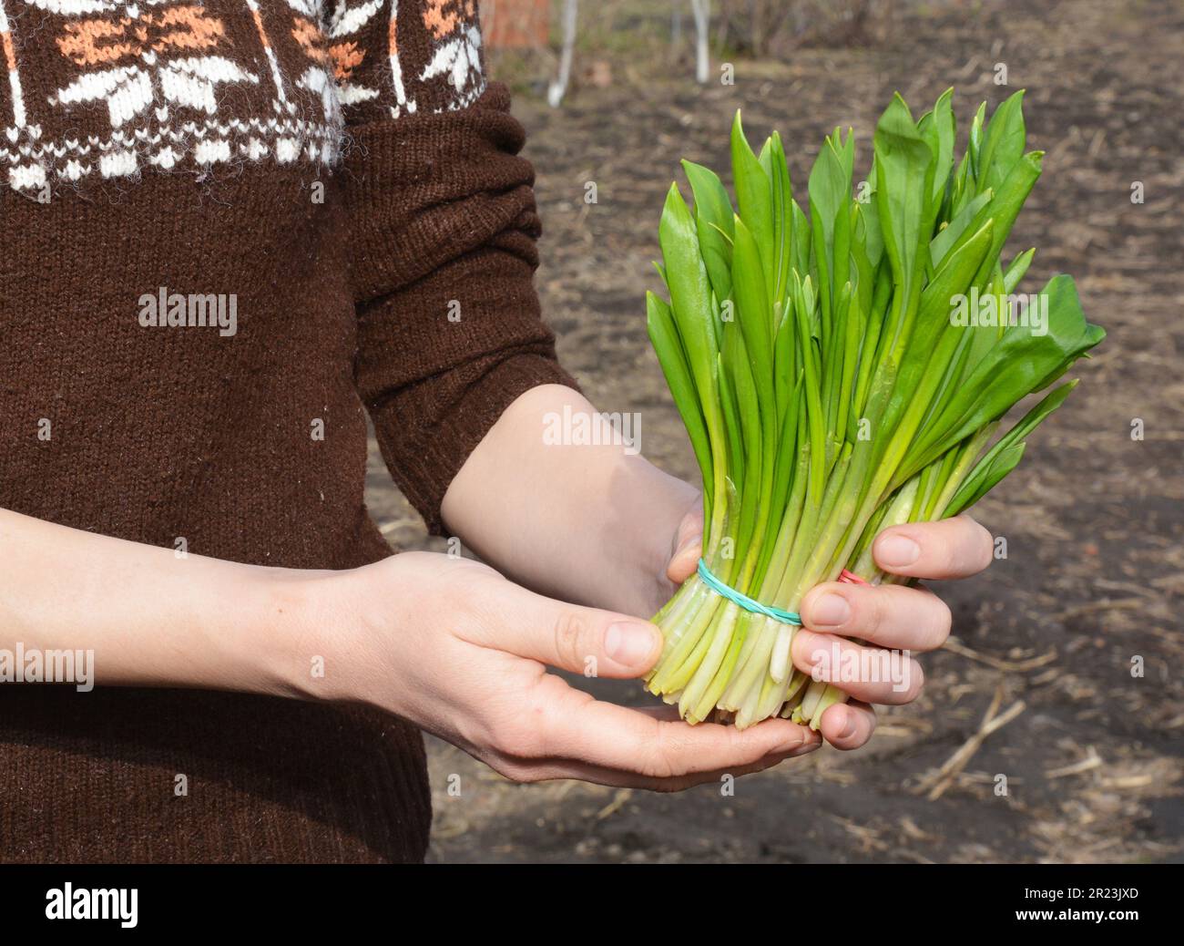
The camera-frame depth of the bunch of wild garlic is 66.7cm.
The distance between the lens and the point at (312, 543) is 69.3cm.
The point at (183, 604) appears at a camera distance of 60.3cm.
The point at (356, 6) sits 69.8cm from the camera.
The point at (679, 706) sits 68.3cm from the camera.
